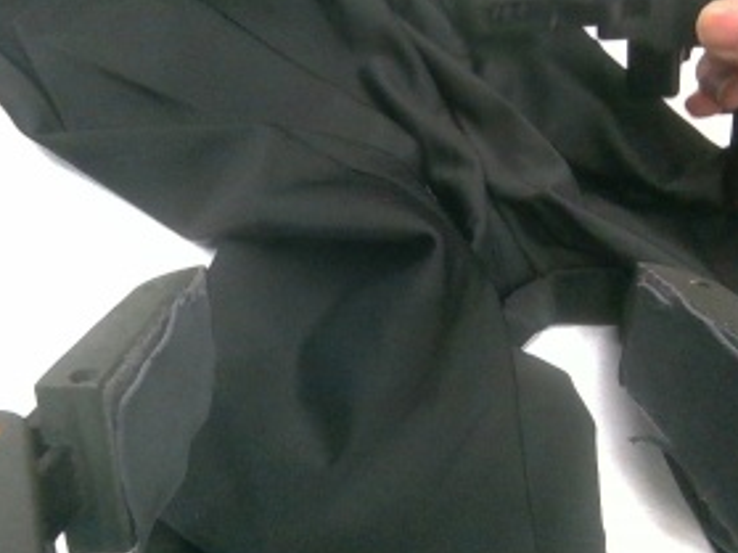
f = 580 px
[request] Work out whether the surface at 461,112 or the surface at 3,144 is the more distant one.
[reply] The surface at 461,112.
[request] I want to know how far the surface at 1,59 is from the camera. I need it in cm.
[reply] Approx. 17.0 cm.
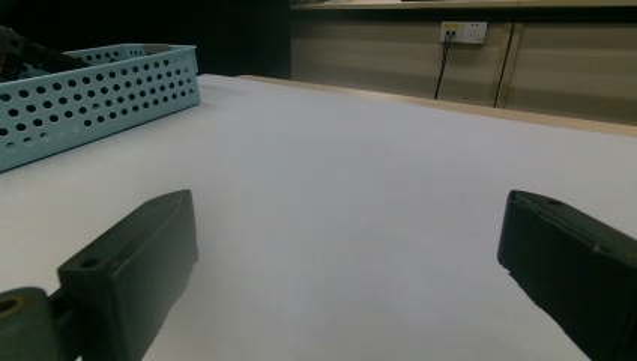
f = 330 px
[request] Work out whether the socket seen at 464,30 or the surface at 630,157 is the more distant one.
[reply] The socket seen at 464,30.
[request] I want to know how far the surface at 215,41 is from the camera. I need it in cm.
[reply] Approx. 107.0 cm.
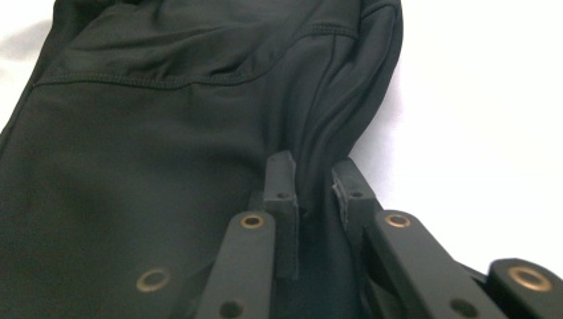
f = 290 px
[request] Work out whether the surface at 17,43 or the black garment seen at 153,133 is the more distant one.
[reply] The surface at 17,43.
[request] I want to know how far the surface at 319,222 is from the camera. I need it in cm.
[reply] Approx. 9.1 cm.
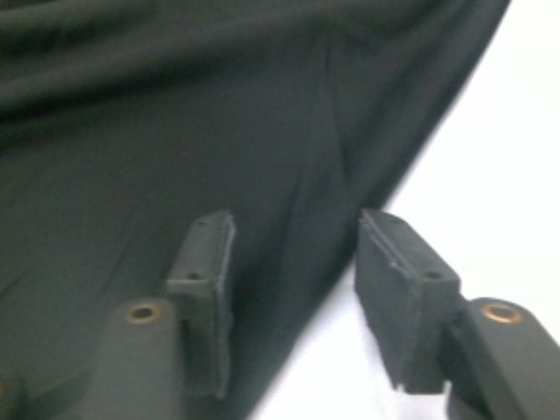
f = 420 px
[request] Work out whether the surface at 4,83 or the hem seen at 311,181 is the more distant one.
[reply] The surface at 4,83.
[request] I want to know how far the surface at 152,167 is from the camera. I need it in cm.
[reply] Approx. 13.7 cm.
